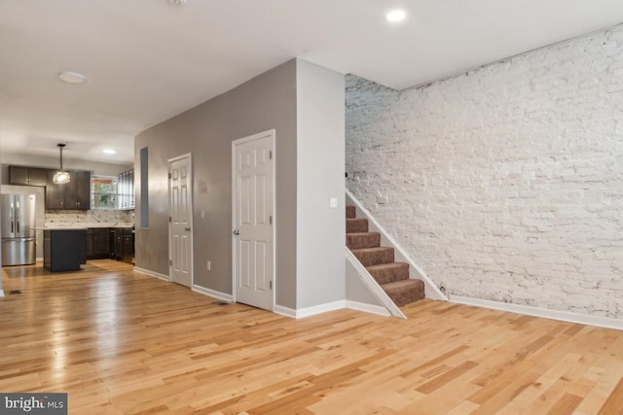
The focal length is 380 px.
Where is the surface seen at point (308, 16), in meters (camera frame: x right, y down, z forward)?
(-0.03, -1.66, 3.30)

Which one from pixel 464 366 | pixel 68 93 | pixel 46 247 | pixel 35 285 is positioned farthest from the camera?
pixel 46 247

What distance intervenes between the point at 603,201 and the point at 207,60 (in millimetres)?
4256

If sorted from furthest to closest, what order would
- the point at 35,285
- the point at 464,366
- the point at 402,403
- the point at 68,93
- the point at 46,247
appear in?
the point at 46,247 > the point at 35,285 > the point at 68,93 > the point at 464,366 > the point at 402,403

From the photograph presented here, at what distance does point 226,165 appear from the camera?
515cm

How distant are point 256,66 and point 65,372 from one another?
135 inches

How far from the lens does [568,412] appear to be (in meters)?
2.05

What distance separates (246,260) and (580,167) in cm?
375

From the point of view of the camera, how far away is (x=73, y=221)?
10492mm

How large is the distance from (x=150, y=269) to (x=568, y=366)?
6.72m

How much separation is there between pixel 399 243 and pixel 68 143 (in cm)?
751

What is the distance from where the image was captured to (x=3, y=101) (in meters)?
5.49

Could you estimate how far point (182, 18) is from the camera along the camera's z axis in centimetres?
331

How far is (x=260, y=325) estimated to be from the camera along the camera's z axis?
378 centimetres

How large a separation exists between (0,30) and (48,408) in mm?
3374

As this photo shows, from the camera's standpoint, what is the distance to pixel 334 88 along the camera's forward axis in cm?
451

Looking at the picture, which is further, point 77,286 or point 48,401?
point 77,286

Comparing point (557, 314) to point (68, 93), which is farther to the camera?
point (68, 93)

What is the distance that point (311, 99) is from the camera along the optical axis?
4.25 meters

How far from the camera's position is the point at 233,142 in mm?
5000

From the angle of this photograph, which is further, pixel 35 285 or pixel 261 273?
pixel 35 285

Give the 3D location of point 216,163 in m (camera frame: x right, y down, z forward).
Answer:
(-1.34, -0.62, 5.36)

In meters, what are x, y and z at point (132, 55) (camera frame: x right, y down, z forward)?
(-1.90, -1.62, 4.06)
